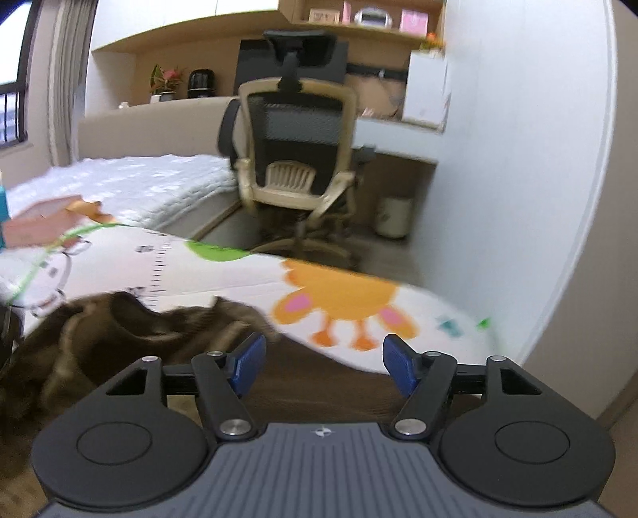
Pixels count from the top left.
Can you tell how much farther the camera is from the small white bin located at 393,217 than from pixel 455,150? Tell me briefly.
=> 77.0 centimeters, approximately.
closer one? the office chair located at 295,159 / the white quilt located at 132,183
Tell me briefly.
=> Closer: the white quilt
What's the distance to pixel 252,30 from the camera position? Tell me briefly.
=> Approximately 144.6 centimeters.
